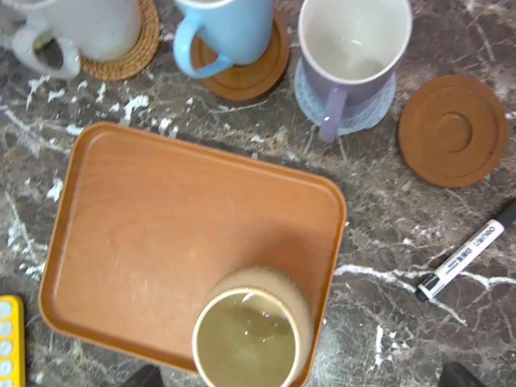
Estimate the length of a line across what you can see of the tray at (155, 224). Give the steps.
True size ≈ 30.9 cm
Opposite edges: (55, 224), (328, 294)
Size in pixels = √((328 - 55)² + (294 - 224)²) = 282 px
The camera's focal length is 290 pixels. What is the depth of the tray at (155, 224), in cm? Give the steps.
Depth = focal length · true size / size in pixels = 290 · 30.9 / 282 = 31.8 cm
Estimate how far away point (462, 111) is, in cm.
30.2
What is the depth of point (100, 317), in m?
0.325
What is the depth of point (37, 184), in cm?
33.6
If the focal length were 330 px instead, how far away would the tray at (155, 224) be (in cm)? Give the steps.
Depth = focal length · true size / size in pixels = 330 · 30.9 / 282 = 36.2 cm
